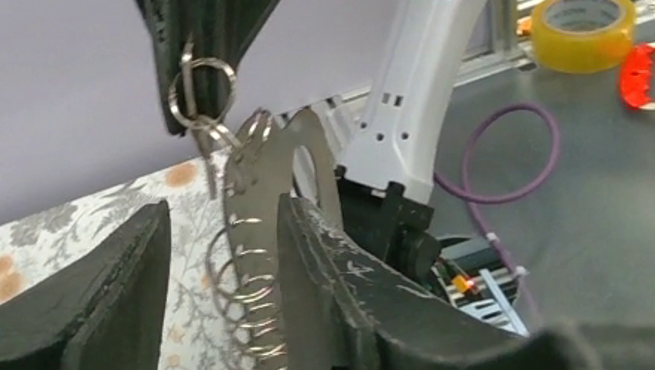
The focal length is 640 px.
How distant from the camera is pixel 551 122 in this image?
2.044 ft

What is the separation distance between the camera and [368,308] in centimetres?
8.5

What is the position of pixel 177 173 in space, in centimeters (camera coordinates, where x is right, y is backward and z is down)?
(-18.4, -77.0, -1.5)

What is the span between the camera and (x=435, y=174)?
26.41 inches

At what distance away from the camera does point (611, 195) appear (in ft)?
2.07

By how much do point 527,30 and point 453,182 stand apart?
26.9 centimetres

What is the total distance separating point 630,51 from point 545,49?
3.37 inches

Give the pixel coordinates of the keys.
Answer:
(209,147)

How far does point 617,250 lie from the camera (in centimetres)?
58.8

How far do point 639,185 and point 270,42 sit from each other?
15.79 inches

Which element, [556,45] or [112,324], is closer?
[112,324]

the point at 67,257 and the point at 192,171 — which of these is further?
the point at 192,171

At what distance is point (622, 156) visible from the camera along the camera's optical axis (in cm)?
66.0

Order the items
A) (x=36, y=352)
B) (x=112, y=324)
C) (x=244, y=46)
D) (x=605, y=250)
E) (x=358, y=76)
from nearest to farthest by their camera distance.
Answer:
(x=36, y=352), (x=112, y=324), (x=244, y=46), (x=605, y=250), (x=358, y=76)

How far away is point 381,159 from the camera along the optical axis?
18.64 inches

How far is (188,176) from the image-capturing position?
762 millimetres

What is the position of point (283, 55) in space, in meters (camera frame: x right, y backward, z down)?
(-0.054, -0.759, -0.155)
